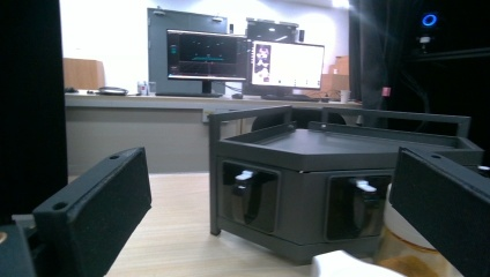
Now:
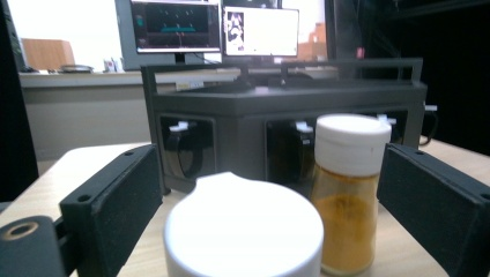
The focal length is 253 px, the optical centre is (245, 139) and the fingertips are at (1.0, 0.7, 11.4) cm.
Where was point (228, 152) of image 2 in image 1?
[290, 204]
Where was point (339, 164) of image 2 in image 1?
[410, 232]
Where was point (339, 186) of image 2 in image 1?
[410, 252]
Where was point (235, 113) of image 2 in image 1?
[302, 169]
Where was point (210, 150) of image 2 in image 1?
[271, 200]
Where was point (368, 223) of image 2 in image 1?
out of view
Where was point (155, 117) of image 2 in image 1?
[217, 161]
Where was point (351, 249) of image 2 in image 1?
out of view
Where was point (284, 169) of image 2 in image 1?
[340, 218]
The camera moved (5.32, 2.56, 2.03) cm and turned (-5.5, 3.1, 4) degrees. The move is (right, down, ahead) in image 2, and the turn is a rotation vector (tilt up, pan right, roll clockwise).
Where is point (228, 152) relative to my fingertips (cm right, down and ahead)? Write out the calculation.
Match in image 1: (290, 204)
Lens distortion: small
Corrected for the turn = (290, 204) rotated by (5.5, -3.1, -4) degrees = (279, 176)
Disparity in x = 279 − 228 = 51 px
Pixels from centre = 279 − 245 = 34 px
Depth = (focal length × move right − pixels from centre × move ahead) / disparity = (253 × 5.32 − 34 × 2.03) / 51 = (1345.96 − 69.02) / 51 = 1276.94 / 51 = 25.0 cm
Right of the camera = (x − centre x) × depth / focal length = (228 − 245) × 25.0 / 253 = -1.7 cm
Down from the camera = (y − centre y) × depth / focal length = (152 − 139) × 25.0 / 253 = 1.3 cm
From the fingertips = (right, down, depth) − fingertips = (-1.7, 1.3, 25.0) − (1.0, 0.7, 11.4) = (-2.7, 0.6, 13.6) cm
Between the fingers? no
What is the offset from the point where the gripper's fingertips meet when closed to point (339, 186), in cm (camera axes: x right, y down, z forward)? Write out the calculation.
Match in image 1: (410, 252)
Lens distortion: small
Corrected for the turn = (410, 252) rotated by (5.5, -3.1, -4) degrees = (392, 211)
Disparity in x = 392 − 339 = 53 px
Pixels from centre = 392 − 245 = 147 px
Depth = (focal length × move right − pixels from centre × move ahead) / disparity = (253 × 5.32 − 147 × 2.03) / 53 = (1345.96 − 298.41) / 53 = 1047.55 / 53 = 19.8 cm
Right of the camera = (x − centre x) × depth / focal length = (339 − 245) × 19.8 / 253 = 7.4 cm
Down from the camera = (y − centre y) × depth / focal length = (186 − 139) × 19.8 / 253 = 3.7 cm
From the fingertips = (right, down, depth) − fingertips = (7.4, 3.7, 19.8) − (1.0, 0.7, 11.4) = (6.4, 3.0, 8.4) cm
Between the fingers? no
